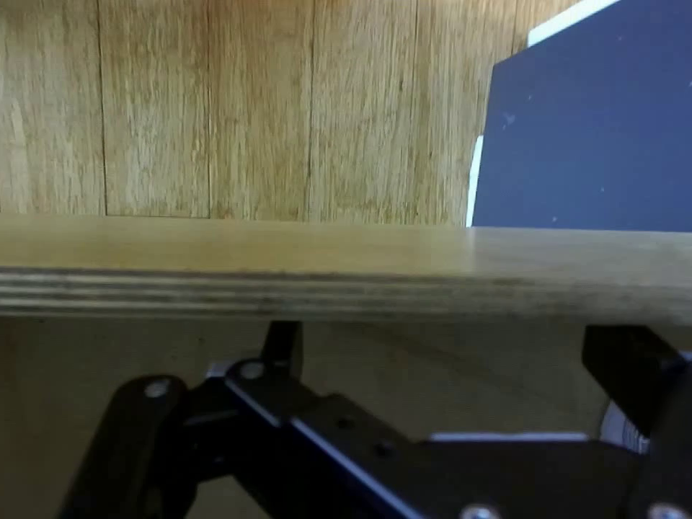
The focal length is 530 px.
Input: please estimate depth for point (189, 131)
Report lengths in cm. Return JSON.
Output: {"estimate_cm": 71.5}
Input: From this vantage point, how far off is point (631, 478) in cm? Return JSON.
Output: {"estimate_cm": 8.0}
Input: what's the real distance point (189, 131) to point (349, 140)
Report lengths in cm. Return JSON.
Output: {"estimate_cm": 21.7}
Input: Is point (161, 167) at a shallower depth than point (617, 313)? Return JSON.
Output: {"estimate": false}
